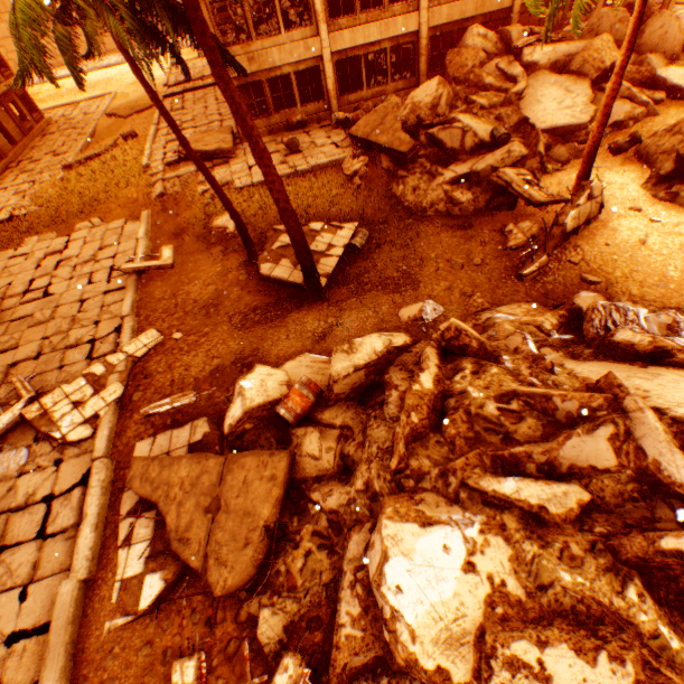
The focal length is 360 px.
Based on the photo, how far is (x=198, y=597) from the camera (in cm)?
607

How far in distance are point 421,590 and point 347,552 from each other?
4.76ft

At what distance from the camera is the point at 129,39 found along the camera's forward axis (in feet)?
21.2

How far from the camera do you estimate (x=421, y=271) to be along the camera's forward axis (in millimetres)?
10736

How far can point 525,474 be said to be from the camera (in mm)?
5363

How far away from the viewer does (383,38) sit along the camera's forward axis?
17.3 metres

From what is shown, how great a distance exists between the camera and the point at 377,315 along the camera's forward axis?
9672 millimetres

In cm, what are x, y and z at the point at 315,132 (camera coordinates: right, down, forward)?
(-136, -1067, 1816)

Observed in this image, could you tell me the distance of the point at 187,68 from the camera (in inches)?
319

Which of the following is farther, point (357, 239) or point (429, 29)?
point (429, 29)

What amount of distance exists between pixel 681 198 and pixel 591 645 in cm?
1202

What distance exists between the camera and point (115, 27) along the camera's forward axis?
650cm

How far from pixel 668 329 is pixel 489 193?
7465mm

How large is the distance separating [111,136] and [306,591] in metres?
32.1

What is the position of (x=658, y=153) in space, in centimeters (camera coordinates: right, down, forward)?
(1080, -641, 1213)

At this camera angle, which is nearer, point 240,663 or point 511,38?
point 240,663

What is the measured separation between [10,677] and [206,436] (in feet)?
15.2

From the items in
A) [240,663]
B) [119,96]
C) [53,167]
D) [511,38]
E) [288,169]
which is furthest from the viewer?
[119,96]

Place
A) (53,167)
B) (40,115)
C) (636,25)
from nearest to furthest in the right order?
(636,25) → (53,167) → (40,115)

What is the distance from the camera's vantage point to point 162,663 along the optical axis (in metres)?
5.62

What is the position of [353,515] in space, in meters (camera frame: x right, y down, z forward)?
(0.19, 2.83, 5.87)

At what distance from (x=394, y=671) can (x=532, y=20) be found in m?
36.7

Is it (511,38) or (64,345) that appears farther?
(511,38)
